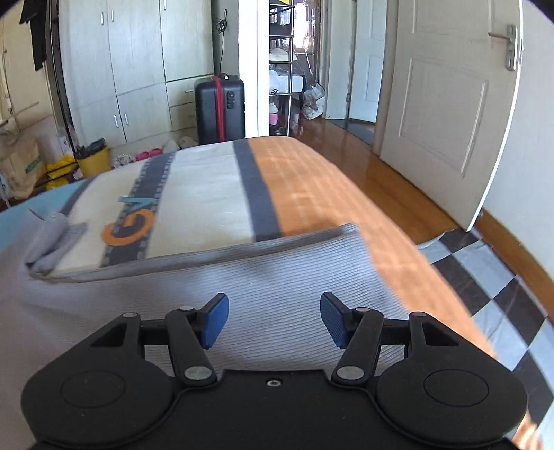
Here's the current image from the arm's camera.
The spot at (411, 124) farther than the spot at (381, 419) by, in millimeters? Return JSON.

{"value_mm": 1248}

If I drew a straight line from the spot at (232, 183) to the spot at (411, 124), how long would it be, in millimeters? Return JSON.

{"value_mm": 1416}

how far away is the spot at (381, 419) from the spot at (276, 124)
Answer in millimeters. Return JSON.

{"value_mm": 1856}

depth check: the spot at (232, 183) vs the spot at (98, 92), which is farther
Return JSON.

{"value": "spot at (98, 92)"}

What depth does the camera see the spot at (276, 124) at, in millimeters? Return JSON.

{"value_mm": 1692}

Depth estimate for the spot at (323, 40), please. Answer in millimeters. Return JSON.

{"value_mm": 1955}

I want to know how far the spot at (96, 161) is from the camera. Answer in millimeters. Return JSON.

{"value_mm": 1195}

